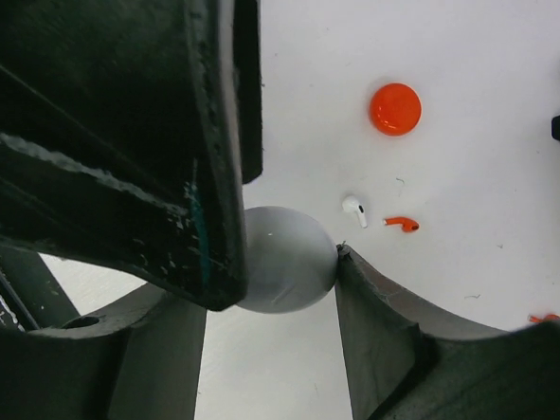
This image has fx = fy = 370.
depth reading for the red disc located at column 395, row 108:
34cm
measured depth of the spot at column 162, row 152:
6cm
the spot at column 485, row 219 observed depth:
37cm
